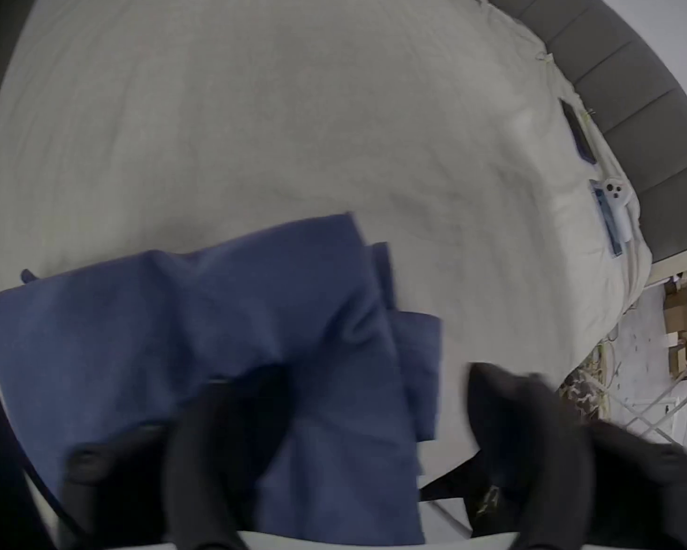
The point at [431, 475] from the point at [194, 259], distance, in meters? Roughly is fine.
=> about 0.22 m
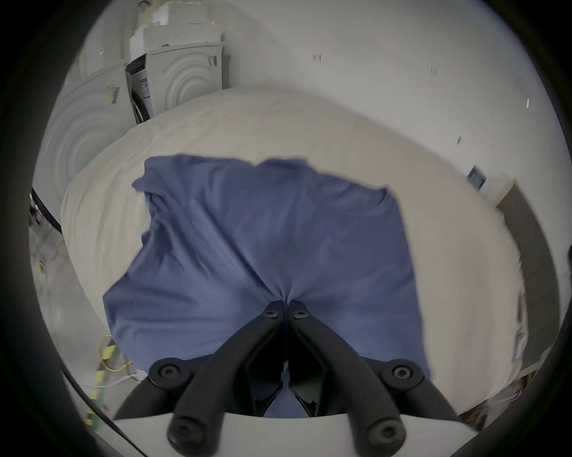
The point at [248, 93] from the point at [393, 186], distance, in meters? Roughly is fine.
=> about 0.80 m
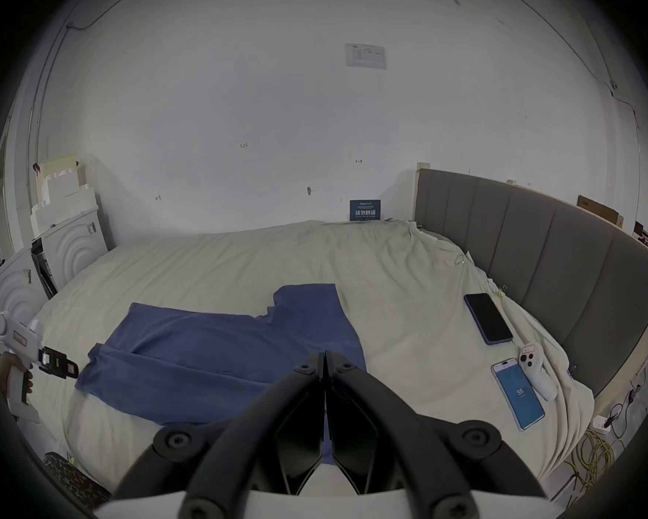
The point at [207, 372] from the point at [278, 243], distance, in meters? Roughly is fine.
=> about 0.62 m
